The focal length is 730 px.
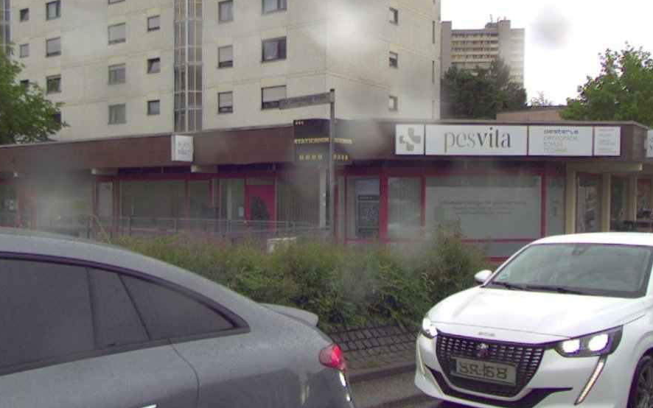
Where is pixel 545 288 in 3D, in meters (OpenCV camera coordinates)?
(1.75, 0.66, 6.16)

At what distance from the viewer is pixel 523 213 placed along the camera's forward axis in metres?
22.8

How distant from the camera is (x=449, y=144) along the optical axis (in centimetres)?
2090

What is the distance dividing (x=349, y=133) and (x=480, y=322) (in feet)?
38.9

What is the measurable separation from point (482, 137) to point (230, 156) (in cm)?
774

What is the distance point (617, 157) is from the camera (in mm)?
23454

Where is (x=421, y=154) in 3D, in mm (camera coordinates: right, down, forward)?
(2578, -1334, 20861)

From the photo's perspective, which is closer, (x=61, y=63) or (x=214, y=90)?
(x=214, y=90)

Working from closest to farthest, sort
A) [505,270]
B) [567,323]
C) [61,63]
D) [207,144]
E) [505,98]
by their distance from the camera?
[567,323] < [505,270] < [207,144] < [61,63] < [505,98]

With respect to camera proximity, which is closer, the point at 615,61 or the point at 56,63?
the point at 615,61

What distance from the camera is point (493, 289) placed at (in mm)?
6302

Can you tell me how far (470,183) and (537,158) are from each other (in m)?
2.16

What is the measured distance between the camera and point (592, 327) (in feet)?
17.1

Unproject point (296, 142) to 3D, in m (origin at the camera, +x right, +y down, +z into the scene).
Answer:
(-0.72, -1.36, 16.97)

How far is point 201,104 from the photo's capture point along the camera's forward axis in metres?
45.5

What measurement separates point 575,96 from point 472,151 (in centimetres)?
3191

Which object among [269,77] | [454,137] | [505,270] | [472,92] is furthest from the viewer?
[472,92]

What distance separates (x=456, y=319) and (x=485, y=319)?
0.77ft

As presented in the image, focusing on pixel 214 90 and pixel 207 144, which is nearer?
pixel 207 144

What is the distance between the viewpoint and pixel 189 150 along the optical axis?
941 inches

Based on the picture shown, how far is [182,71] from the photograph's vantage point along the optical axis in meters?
47.8

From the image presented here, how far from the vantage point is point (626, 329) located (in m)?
5.23

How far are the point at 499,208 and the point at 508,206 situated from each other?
0.29m
